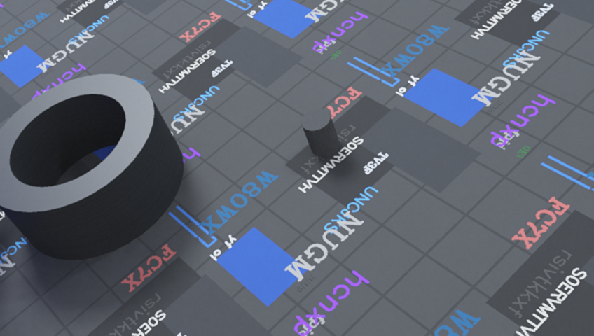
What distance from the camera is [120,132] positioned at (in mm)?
532

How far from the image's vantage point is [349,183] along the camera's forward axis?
0.46 meters

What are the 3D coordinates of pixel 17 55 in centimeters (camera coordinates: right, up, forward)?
(-22.7, 9.1, 65.1)

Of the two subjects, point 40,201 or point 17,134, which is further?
point 17,134

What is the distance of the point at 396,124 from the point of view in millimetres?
485

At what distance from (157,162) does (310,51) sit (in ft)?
0.47

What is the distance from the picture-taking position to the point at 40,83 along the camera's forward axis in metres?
0.62

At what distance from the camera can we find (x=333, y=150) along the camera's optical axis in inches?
18.98

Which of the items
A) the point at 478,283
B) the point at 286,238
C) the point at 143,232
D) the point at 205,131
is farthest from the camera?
the point at 205,131

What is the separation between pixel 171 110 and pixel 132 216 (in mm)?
106

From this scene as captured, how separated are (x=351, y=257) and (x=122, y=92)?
181 mm

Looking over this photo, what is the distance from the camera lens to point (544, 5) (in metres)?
0.52

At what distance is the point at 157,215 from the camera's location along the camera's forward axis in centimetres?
48.5

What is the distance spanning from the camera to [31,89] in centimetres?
61.3

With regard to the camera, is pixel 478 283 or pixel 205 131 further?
pixel 205 131

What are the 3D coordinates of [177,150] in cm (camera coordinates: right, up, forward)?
(-7.6, 1.1, 50.8)

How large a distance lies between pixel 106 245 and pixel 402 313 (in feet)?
0.60
